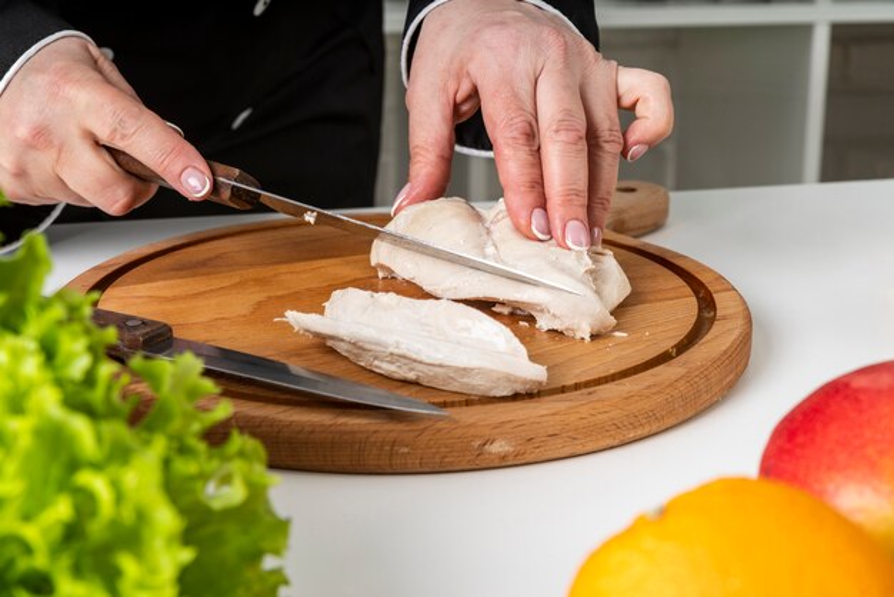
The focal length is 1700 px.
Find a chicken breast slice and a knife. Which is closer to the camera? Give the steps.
Chicken breast slice: pixel (423, 343), depth ~ 73.2 cm
Knife: pixel (252, 194), depth ~ 83.8 cm
Compare the depths: 73.2 < 83.8
Answer: chicken breast slice
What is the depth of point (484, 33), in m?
0.91
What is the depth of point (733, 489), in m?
0.51
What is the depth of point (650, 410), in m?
0.72
